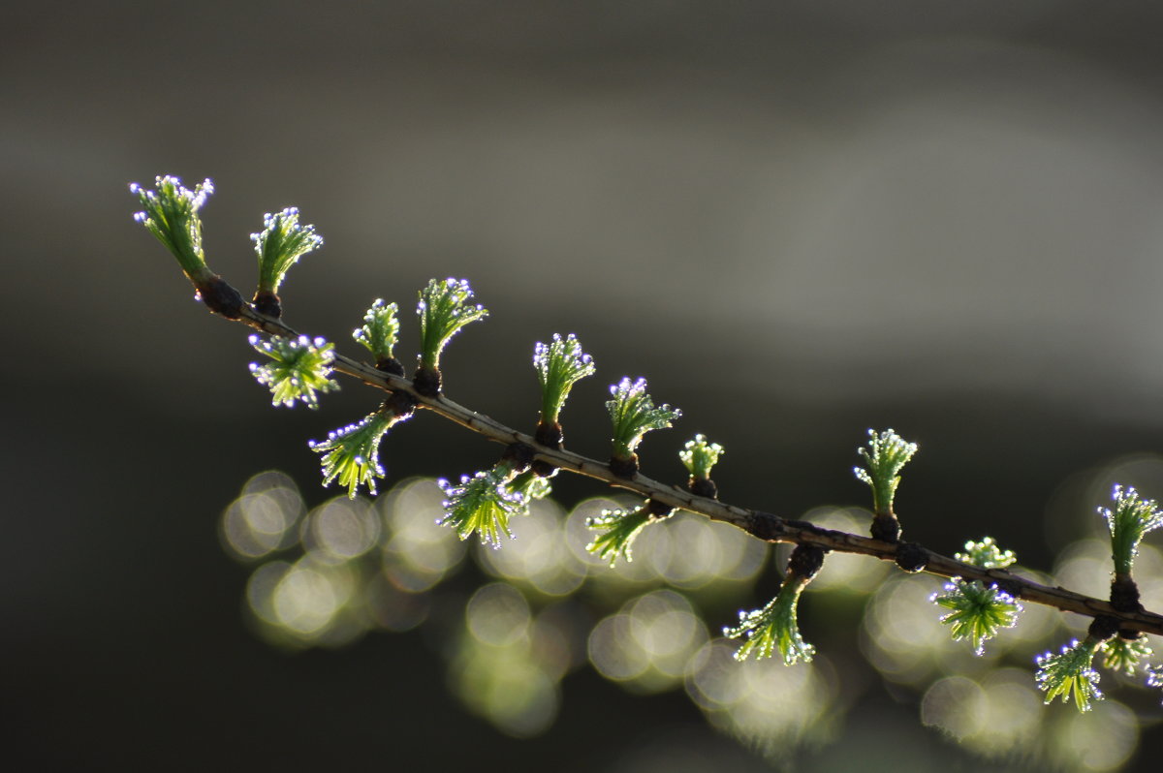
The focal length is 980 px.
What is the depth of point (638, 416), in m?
0.13
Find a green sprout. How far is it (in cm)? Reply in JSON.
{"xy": [176, 222], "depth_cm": 11.4}
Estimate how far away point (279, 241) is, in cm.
12.2
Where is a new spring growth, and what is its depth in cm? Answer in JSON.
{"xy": [779, 615], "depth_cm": 12.6}
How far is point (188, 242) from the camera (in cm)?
11.5
